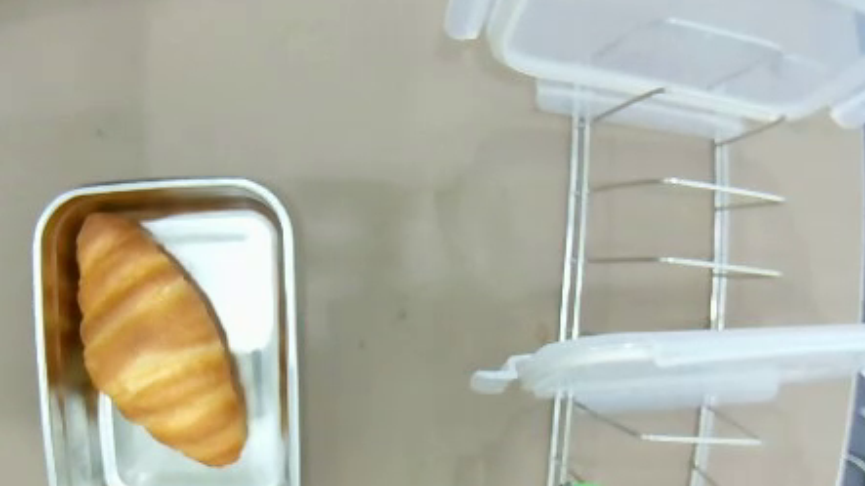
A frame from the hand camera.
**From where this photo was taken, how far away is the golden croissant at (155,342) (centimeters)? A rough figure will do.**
The camera is 33 centimeters from the golden croissant at (155,342).

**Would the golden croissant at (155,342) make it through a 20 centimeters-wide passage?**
Yep

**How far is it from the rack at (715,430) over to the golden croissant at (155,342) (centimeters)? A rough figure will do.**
About 32 centimeters apart.

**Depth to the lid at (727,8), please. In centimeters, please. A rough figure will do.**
The camera is 24 centimeters from the lid at (727,8).

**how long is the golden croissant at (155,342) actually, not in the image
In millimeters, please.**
I'd put the golden croissant at (155,342) at 131 millimeters.

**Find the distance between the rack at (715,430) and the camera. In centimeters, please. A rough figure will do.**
The rack at (715,430) sits about 38 centimeters away.

